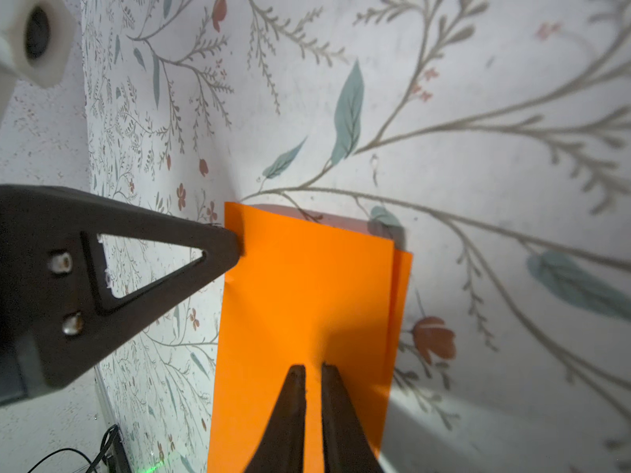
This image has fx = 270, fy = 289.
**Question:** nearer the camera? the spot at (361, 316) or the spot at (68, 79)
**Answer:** The spot at (361, 316)

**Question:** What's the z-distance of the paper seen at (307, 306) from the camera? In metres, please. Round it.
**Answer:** 0.10 m

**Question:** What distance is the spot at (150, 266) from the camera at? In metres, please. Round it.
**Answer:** 0.24 m

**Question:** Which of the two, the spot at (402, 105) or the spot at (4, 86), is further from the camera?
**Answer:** The spot at (4, 86)

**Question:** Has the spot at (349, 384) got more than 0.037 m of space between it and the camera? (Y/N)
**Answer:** Y

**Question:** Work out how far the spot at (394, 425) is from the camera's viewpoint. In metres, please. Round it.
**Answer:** 0.08 m

